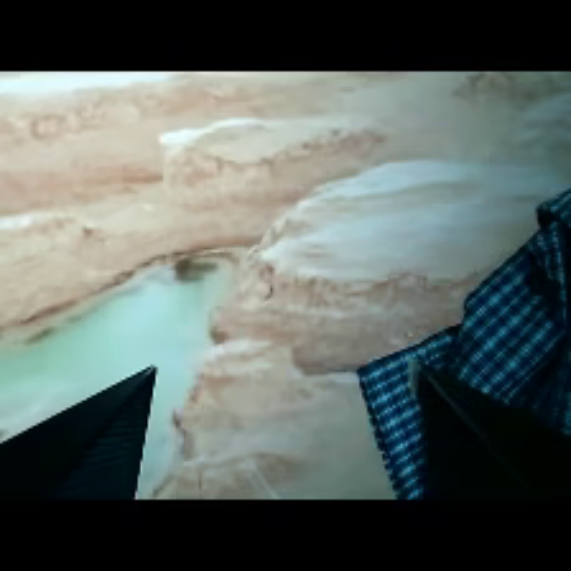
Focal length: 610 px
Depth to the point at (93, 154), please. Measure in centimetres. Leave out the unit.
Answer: 33.1
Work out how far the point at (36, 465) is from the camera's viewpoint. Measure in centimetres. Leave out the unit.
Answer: 9.2
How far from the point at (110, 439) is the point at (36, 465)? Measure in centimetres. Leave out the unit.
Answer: 1.4
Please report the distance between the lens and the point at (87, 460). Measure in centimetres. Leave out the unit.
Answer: 9.4
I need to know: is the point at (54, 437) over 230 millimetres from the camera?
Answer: nope
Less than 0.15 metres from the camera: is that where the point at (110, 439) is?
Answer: yep
